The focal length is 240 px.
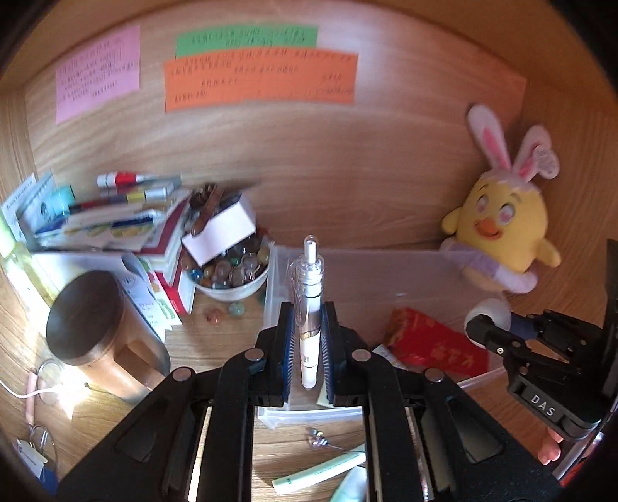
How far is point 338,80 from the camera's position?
209 millimetres

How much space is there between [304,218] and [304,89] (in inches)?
6.59

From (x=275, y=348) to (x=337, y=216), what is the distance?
0.859ft

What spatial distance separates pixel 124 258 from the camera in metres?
0.14

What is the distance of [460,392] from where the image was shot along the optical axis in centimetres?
5.1

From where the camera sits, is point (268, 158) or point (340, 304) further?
point (340, 304)

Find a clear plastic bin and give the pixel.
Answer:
(363, 262)

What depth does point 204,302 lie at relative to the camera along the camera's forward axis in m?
0.27

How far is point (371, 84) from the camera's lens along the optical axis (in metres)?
0.21

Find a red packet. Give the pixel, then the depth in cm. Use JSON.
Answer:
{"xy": [433, 343], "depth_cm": 21.1}

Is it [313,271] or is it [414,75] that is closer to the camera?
[313,271]

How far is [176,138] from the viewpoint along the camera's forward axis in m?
0.22

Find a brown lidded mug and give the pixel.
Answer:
(97, 332)

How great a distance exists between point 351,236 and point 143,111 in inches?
12.92

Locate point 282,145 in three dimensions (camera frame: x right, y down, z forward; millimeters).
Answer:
(-30, -119, 251)

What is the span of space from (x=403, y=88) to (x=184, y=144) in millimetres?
265

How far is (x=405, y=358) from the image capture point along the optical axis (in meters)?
0.20

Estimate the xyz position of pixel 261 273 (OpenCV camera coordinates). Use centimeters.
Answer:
(-5.0, 2.5, 24.6)

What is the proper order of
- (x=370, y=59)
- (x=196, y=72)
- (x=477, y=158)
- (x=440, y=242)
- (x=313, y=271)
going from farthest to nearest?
(x=440, y=242)
(x=477, y=158)
(x=370, y=59)
(x=196, y=72)
(x=313, y=271)

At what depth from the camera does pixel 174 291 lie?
21.6cm
